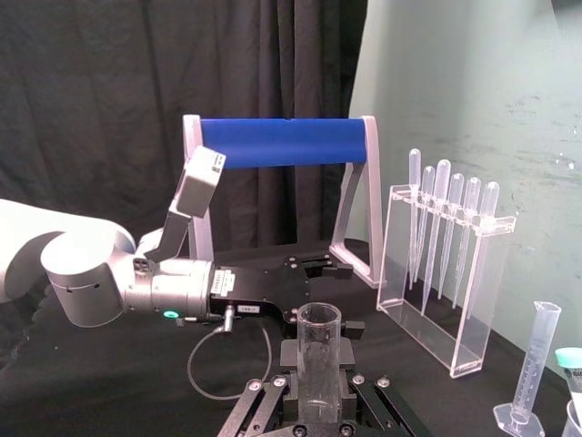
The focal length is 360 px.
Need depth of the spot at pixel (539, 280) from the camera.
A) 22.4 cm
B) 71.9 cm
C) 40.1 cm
B) 71.9 cm

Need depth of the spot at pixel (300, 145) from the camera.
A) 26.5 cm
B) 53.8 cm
B) 53.8 cm

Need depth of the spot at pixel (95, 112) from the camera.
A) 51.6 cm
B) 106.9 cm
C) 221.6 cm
B) 106.9 cm

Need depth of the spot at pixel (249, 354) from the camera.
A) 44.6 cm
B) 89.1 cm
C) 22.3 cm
A) 44.6 cm

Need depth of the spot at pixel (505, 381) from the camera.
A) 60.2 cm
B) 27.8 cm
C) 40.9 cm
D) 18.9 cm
C) 40.9 cm

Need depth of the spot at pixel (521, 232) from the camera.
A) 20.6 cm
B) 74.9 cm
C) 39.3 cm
B) 74.9 cm

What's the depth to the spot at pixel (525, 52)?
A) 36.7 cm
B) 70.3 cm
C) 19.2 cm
B) 70.3 cm

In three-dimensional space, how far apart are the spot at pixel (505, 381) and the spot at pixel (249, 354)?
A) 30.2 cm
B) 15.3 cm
A) 30.2 cm

